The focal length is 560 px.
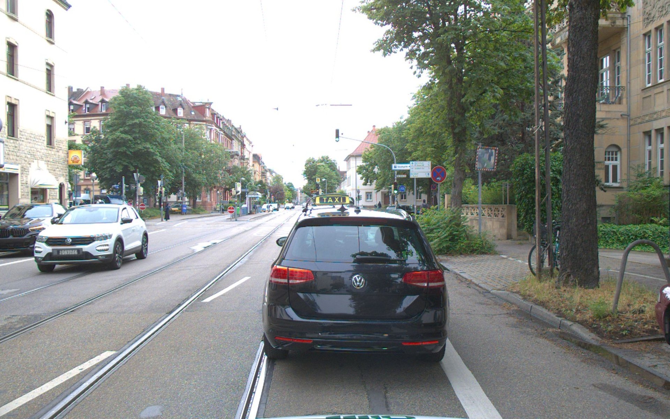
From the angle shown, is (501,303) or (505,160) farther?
(505,160)

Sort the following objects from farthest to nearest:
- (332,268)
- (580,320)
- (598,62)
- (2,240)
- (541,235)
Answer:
(2,240) → (541,235) → (598,62) → (580,320) → (332,268)

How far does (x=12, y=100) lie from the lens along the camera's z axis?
33.7 metres

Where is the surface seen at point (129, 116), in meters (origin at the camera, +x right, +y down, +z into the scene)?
(-21.99, -8.88, 58.72)

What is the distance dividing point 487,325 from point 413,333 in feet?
10.8

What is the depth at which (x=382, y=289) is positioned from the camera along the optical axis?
4687 mm

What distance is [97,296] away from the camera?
371 inches

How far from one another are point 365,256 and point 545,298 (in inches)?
203

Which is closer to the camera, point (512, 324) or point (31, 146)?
point (512, 324)

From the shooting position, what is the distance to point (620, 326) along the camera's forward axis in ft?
23.4

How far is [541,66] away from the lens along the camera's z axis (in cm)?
1041

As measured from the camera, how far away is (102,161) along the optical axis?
59.6m

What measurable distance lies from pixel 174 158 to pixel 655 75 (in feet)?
174

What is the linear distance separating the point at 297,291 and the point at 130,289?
645 cm

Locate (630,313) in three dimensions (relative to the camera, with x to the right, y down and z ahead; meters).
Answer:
(3.86, 1.36, 7.51)

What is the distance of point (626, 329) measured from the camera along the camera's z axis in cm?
705

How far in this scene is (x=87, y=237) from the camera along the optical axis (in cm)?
1330

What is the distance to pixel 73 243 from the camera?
43.3 feet

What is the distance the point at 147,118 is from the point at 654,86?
49.5 metres

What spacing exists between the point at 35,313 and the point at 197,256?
8.64m

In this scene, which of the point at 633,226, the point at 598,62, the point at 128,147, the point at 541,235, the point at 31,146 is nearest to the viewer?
the point at 598,62

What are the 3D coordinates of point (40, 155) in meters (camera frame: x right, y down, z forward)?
(-19.80, -3.18, 37.19)
